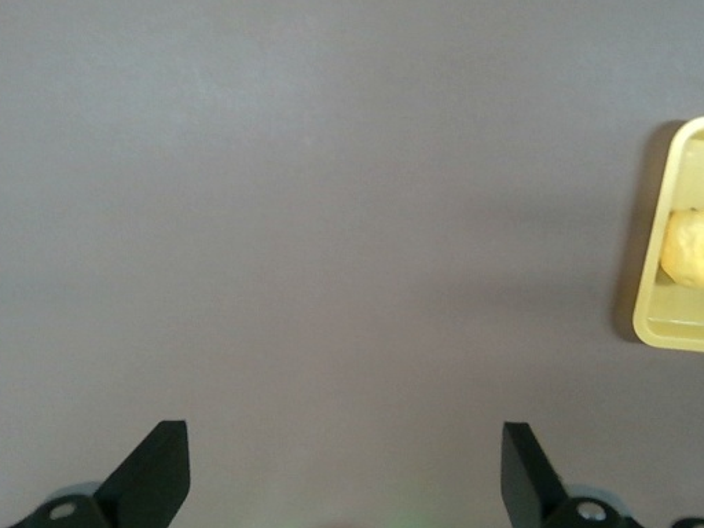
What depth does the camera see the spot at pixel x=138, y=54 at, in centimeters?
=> About 58.1 cm.
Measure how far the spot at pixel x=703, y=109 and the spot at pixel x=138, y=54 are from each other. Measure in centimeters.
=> About 61.6 cm.
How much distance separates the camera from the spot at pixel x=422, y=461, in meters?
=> About 0.671 m.
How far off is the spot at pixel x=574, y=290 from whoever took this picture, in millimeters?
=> About 609 mm.
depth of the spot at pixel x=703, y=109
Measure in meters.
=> About 0.553 m.
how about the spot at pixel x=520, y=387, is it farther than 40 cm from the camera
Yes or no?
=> Yes.
